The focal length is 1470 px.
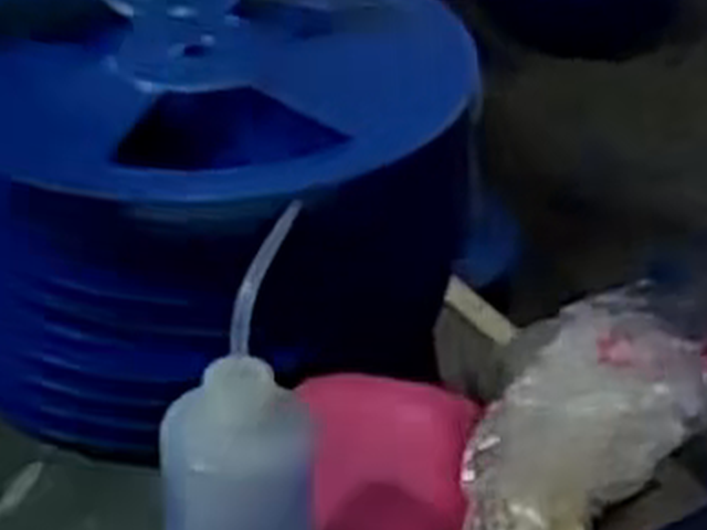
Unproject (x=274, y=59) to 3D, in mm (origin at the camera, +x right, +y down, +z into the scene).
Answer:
(-44, -118, 855)

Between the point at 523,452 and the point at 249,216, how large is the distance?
0.190 metres

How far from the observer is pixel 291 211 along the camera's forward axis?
2.301 ft

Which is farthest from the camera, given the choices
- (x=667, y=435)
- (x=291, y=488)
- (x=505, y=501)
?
(x=667, y=435)

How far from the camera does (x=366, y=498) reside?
0.767 meters

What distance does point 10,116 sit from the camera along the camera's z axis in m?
0.766

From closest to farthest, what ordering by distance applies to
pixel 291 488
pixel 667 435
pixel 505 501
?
pixel 291 488 < pixel 505 501 < pixel 667 435

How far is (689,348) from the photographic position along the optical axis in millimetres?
834

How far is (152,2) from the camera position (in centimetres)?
91.8

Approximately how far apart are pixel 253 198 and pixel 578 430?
0.740 ft

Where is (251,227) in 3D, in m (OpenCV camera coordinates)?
(-0.051, -0.019, 0.750)

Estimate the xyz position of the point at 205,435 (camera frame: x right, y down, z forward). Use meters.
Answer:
(-0.065, 0.076, 0.664)

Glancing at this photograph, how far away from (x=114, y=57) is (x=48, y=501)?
0.253 metres

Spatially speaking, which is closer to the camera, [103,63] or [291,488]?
[291,488]

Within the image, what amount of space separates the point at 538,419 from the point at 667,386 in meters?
0.087

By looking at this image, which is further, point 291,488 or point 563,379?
point 563,379

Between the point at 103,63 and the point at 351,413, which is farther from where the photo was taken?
the point at 103,63

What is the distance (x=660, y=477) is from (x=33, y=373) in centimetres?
36.5

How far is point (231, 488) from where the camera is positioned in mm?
666

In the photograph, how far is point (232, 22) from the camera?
922 mm

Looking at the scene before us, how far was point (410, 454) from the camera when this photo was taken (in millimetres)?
771

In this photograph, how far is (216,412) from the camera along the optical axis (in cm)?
66.5

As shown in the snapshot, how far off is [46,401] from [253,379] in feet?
0.694
